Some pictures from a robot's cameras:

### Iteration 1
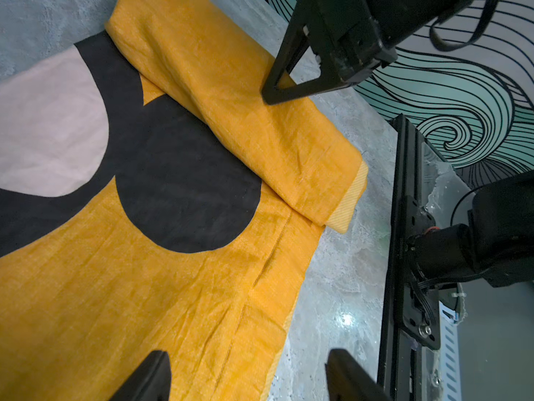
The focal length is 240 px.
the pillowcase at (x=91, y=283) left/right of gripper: left

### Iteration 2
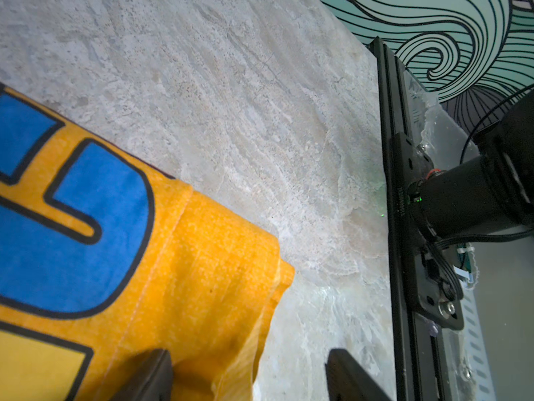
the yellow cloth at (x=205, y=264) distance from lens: 97 mm
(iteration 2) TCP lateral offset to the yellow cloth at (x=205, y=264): 17 mm left

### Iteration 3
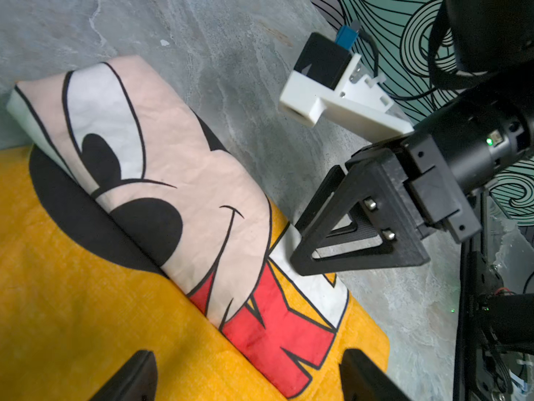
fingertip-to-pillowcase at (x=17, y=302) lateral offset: 114 mm left
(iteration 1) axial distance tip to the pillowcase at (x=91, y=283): 64 mm
